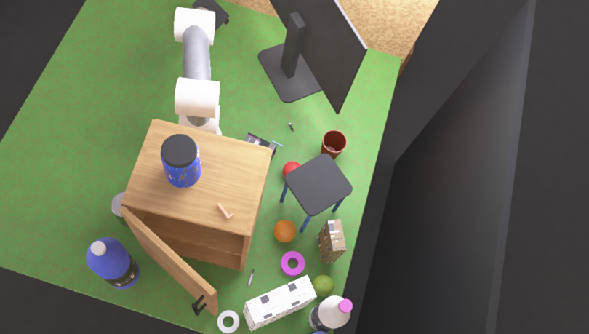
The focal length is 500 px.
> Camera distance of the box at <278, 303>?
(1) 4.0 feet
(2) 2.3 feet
1
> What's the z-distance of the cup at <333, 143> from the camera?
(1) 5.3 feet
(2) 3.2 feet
1
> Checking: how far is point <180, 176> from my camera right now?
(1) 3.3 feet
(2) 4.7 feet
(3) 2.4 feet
1
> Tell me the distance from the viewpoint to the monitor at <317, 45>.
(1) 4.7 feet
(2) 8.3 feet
1
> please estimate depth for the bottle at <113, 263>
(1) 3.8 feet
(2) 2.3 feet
1
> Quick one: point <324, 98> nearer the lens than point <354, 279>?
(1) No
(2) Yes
2
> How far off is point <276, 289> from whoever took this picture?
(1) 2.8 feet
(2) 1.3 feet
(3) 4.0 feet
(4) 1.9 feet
3
